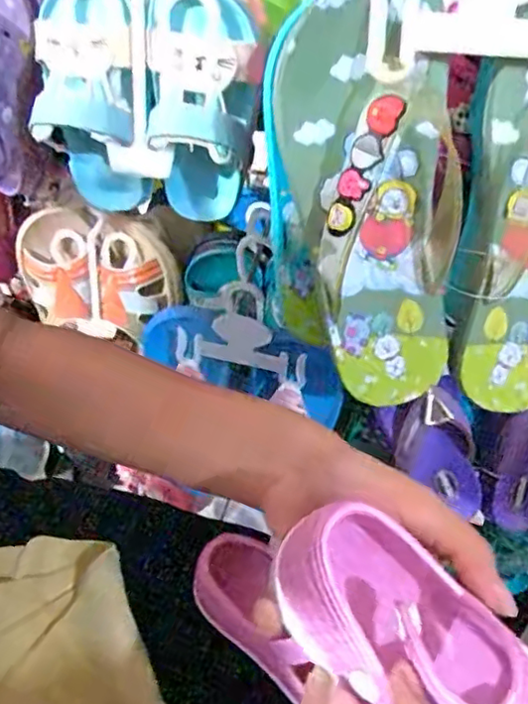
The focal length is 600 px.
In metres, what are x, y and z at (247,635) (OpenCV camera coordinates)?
(-0.009, 0.160, 0.337)

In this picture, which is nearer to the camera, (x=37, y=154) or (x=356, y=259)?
(x=356, y=259)

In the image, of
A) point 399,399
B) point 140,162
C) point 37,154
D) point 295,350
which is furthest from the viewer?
point 37,154

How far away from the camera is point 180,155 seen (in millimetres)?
383

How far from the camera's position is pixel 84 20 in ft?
1.157

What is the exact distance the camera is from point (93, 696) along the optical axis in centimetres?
33.3

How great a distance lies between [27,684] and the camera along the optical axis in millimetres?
331

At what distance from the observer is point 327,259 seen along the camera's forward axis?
0.307 m

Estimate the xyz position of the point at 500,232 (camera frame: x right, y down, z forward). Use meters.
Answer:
(0.124, -0.063, 0.311)

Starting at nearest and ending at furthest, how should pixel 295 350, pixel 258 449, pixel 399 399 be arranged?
pixel 258 449 < pixel 399 399 < pixel 295 350

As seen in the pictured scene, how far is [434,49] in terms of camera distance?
273mm

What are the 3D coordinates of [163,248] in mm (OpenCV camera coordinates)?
(-98, -102, 596)

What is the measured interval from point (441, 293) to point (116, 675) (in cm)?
27.8

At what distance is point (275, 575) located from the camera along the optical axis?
0.757 ft

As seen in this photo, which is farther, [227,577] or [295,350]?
[295,350]

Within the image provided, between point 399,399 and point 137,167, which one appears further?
point 137,167

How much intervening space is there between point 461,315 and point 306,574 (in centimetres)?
17.0

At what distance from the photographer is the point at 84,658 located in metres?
0.339

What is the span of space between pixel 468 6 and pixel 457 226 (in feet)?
0.324

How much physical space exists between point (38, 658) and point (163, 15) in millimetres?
364

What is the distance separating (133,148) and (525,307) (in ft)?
0.811

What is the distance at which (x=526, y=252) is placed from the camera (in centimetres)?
31.3

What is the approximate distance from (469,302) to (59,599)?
297 millimetres
